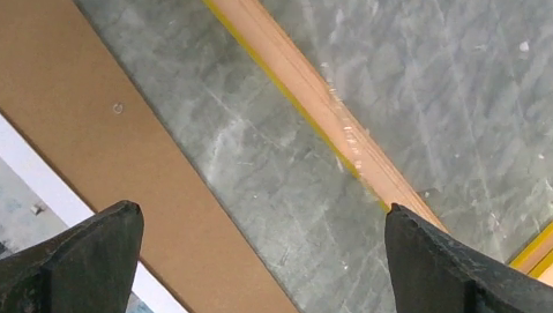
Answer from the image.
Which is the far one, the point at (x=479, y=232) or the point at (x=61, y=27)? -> the point at (x=479, y=232)
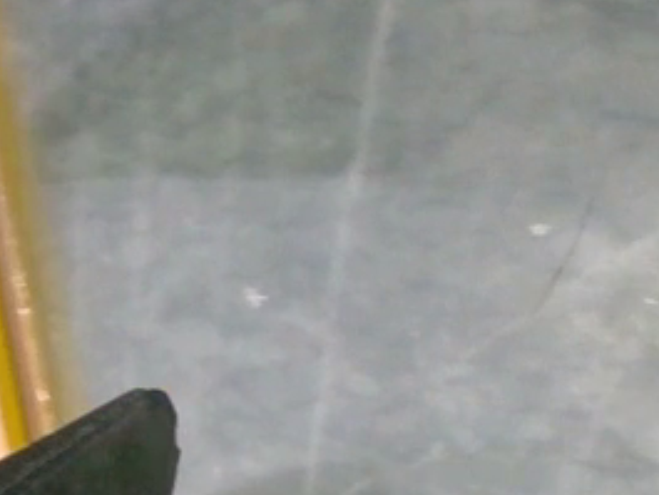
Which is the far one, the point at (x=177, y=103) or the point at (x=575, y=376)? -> the point at (x=177, y=103)
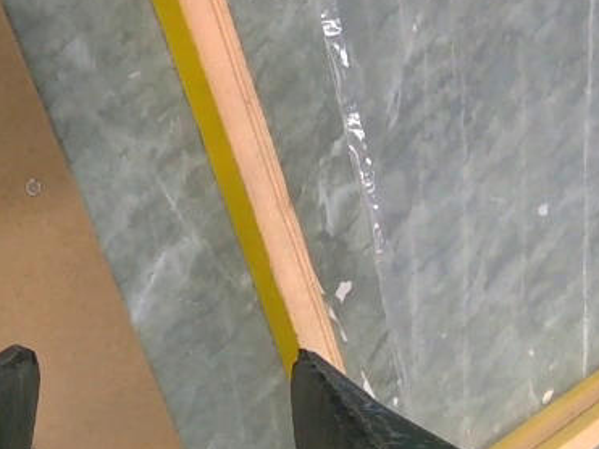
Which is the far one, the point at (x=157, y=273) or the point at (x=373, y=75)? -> the point at (x=373, y=75)
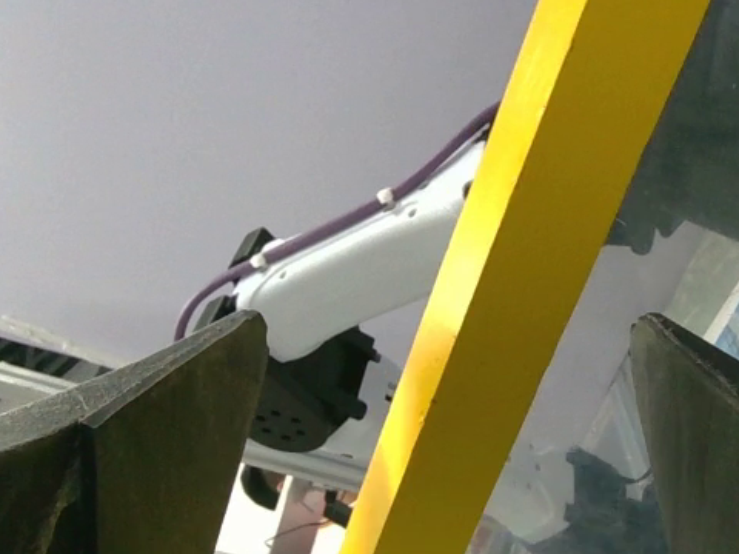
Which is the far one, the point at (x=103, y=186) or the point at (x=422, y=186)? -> the point at (x=103, y=186)
